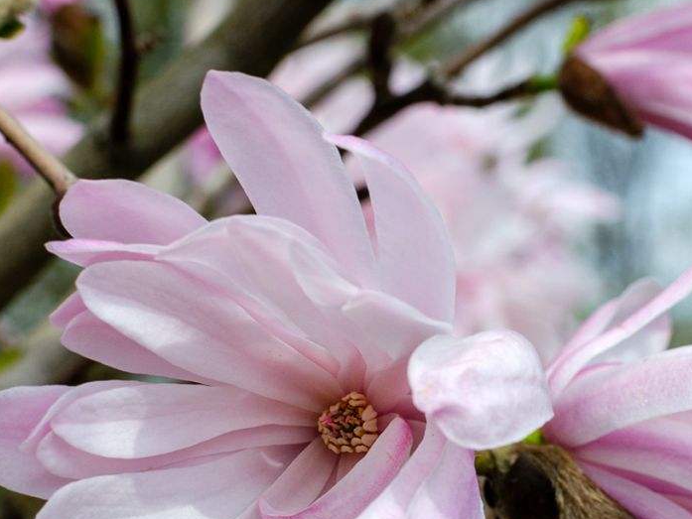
1. The curled petal near (481,388) or the flower center, farther from camera?
The flower center
2. Please report the distance between the lens and the brown fuzzy bud scale near (560,511).
21.1 centimeters
3. Pixel (161,210) to the flower center near (347,424), how far?
3.9 centimeters
4. Camera distance of pixel (297,452)?
22.5 centimeters
5. From this vantage point, how far off is pixel (161,210)?
19.6 centimeters
